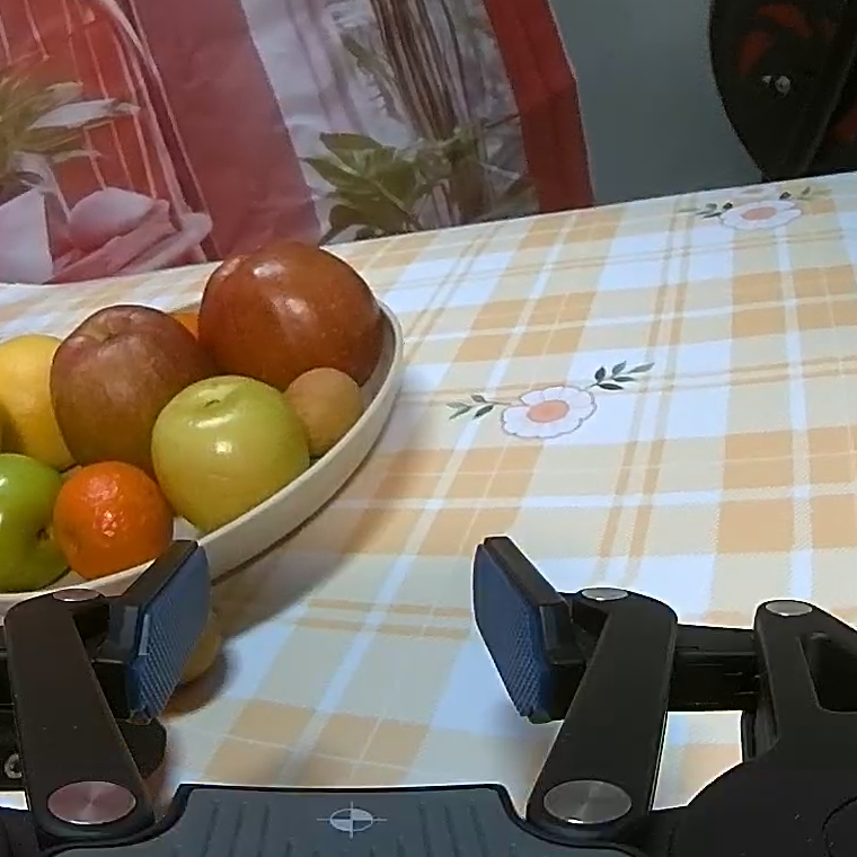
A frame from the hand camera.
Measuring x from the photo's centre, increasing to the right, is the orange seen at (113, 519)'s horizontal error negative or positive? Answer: negative
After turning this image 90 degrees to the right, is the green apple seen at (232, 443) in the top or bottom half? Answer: top
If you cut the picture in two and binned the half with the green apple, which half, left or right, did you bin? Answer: left
